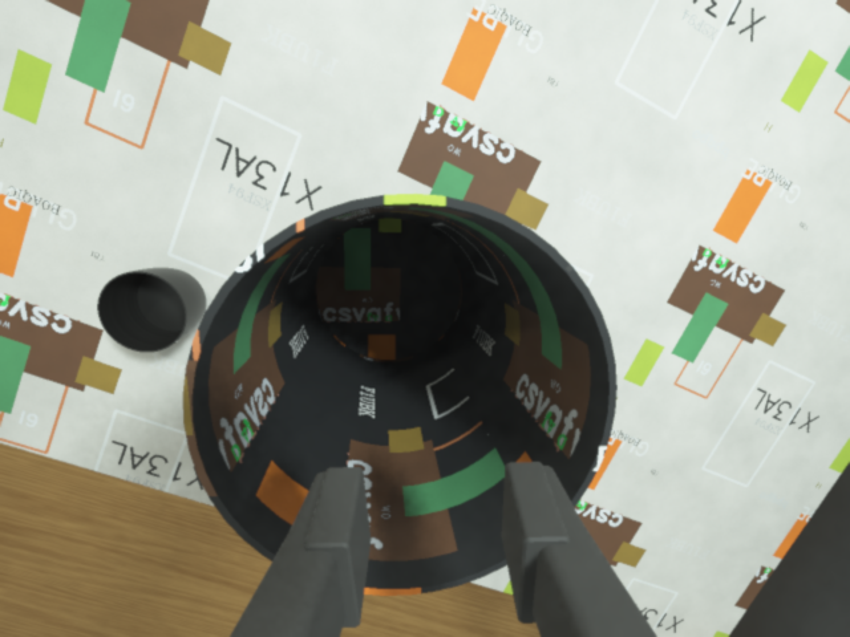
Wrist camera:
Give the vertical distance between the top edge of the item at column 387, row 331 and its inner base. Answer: 20.2 cm.
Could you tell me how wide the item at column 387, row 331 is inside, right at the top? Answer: 11.6 cm.
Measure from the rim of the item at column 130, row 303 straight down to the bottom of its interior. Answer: 3.8 cm.
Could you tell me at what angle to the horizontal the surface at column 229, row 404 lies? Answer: 89°.
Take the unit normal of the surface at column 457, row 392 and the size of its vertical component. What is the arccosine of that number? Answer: 88°.
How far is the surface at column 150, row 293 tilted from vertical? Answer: 90°.
